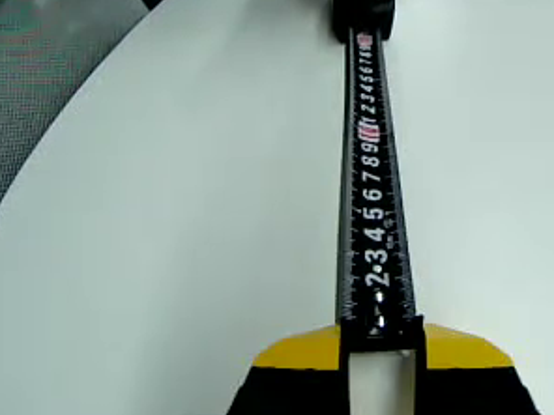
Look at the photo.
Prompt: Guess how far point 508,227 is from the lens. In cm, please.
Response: Depth: 14.3 cm.

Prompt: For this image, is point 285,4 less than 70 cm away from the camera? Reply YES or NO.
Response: YES

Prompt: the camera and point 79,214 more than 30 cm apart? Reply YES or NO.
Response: NO

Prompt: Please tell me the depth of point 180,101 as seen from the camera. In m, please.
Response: Depth: 0.264 m.

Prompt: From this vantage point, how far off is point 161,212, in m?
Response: 0.200 m.

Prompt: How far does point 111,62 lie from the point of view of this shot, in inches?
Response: 13.9 in or so.

